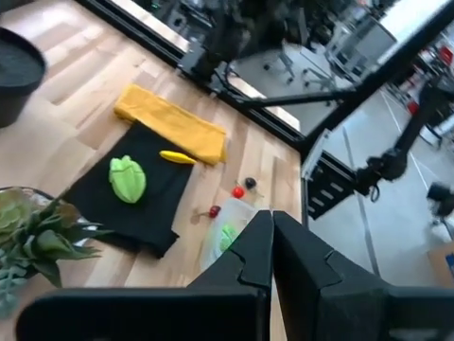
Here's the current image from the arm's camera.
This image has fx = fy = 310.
How far the fingers are from the lime-green toy fruit at 126,174 in inches? A rough figure will do. Just the number.
=> 16
How far forward of the tool tip is the black cloth at 140,221, along the tool axis in inches? A rough figure will do. Just the number.
=> 12
hmm, the black cloth at 140,221... left of my hand or right?
=> left
